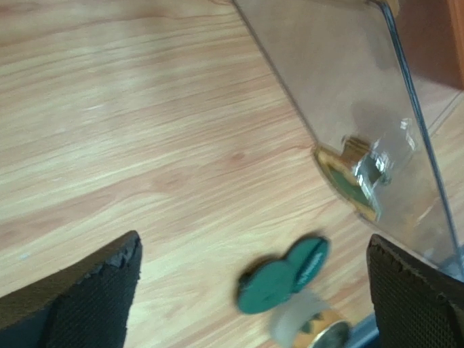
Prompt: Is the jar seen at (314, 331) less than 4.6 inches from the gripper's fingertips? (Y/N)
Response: N

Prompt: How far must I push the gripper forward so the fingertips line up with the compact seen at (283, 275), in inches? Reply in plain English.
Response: The compact seen at (283, 275): 3.5 inches.

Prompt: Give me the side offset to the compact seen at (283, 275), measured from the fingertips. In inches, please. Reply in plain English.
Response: 0.9 inches right.

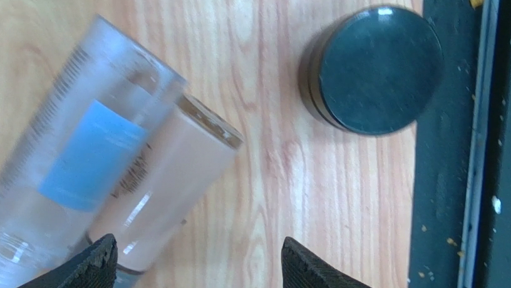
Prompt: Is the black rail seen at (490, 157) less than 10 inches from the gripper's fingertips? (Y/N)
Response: Y

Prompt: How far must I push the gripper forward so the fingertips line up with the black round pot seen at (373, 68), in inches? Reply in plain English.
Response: The black round pot seen at (373, 68): 1.8 inches.

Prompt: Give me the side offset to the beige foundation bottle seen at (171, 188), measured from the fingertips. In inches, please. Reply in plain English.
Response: 0.4 inches left.

